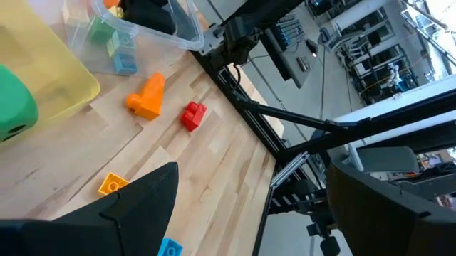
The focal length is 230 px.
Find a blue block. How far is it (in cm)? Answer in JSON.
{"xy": [125, 67], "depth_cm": 40.4}
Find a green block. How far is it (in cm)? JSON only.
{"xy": [18, 103], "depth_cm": 23.2}
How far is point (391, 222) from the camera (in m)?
0.07
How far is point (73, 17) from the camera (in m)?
0.38
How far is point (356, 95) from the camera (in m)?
5.35
